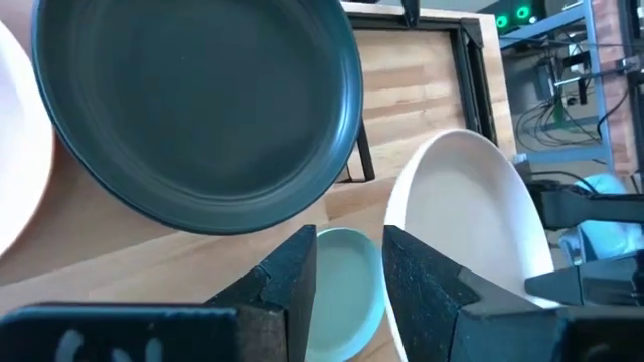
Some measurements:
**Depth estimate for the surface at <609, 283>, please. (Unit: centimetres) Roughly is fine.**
23 cm.

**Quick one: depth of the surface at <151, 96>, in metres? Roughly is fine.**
0.19 m.

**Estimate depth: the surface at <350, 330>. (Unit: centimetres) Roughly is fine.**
49 cm.

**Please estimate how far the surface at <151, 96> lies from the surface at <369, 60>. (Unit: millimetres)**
406 mm.

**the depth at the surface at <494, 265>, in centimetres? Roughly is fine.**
26 cm.

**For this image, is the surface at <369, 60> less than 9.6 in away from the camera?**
No.

